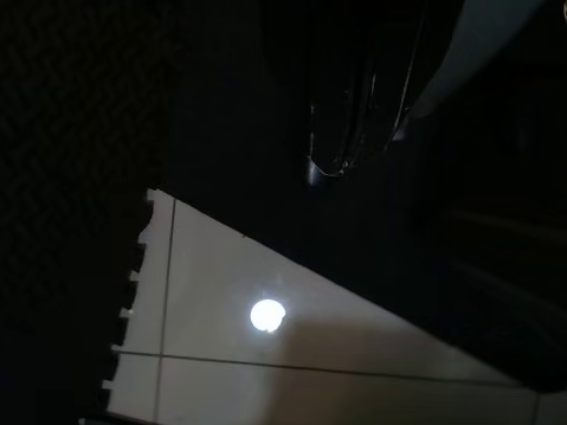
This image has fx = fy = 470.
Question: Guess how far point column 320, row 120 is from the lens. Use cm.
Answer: about 8.2cm

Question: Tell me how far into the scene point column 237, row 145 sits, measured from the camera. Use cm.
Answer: about 65.5cm

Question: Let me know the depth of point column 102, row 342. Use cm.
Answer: about 63.5cm

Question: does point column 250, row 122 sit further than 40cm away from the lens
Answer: yes

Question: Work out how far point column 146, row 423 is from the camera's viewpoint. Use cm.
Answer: about 67.7cm

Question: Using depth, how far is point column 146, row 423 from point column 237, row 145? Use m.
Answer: about 0.424m

